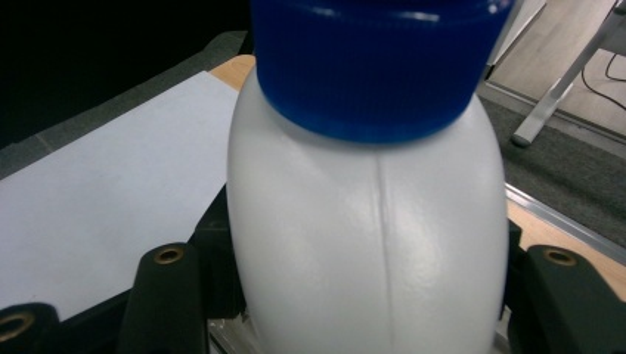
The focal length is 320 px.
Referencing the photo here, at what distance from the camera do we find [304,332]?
60 millimetres

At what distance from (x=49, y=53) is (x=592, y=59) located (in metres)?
2.276

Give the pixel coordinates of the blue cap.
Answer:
(377, 83)

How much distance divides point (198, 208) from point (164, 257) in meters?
0.259

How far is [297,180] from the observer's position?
68 mm

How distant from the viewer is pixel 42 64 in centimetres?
104.5

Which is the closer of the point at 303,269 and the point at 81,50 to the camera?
the point at 303,269

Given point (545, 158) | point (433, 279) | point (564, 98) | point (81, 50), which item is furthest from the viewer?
point (564, 98)

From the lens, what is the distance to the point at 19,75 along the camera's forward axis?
1.016m

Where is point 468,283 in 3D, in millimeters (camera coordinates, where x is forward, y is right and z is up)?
(63, 31, -21)

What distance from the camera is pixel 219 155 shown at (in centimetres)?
36.1

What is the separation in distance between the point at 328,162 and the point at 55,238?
1.118ft

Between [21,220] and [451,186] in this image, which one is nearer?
[451,186]

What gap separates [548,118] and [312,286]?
161.8 cm

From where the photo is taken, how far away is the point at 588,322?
5.3 cm

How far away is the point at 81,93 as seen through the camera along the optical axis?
46.86 inches

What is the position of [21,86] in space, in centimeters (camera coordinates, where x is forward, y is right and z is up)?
(103.4, -94.3, 29.7)

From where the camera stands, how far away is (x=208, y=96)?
421mm
